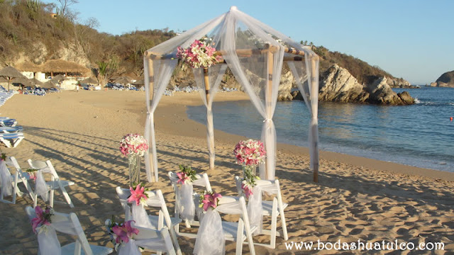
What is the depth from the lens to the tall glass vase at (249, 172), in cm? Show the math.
Edges: (250, 165), (250, 180)
Actual span across the line of sight ~ 22.4 cm
Span in pixels = 180 - 165 = 15 px
Focal length ~ 350 px
Distance = focal length * actual span / span in pixels = 350 * 22.4 / 15 = 522.7 cm
